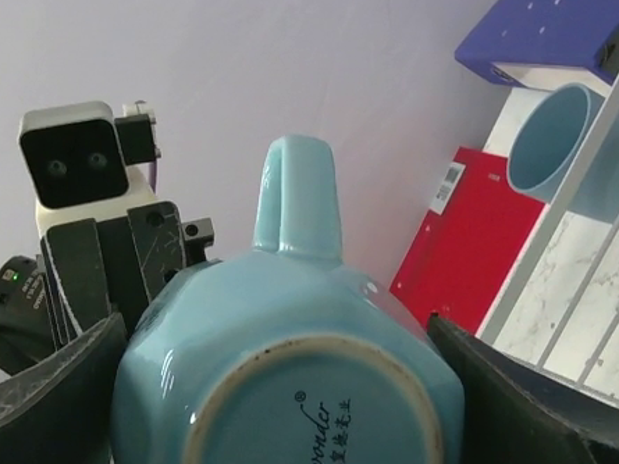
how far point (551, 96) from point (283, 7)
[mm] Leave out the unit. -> 411
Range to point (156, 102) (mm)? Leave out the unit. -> 700
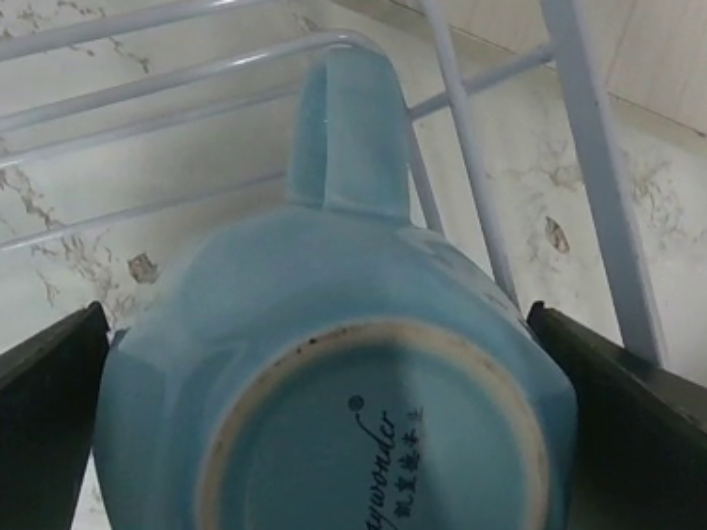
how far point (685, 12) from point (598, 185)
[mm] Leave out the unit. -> 80
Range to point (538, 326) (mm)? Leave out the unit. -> 141
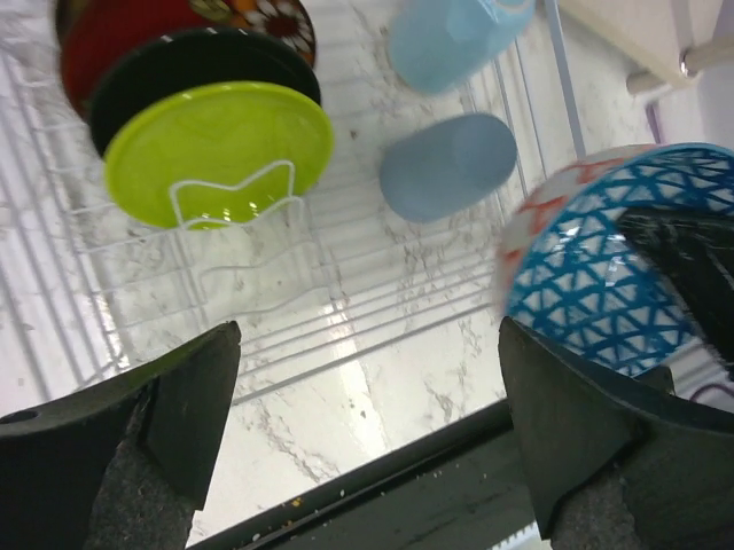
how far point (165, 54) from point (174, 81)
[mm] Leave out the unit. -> 15
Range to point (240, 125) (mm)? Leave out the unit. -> 269
